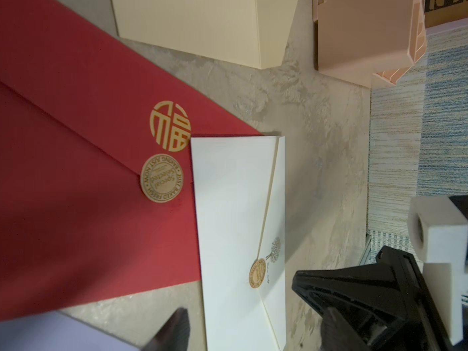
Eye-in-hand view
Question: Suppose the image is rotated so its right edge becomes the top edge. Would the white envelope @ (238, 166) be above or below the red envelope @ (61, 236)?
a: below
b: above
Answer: b

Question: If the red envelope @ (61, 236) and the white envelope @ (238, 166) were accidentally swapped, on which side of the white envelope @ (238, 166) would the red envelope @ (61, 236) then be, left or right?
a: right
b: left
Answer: a

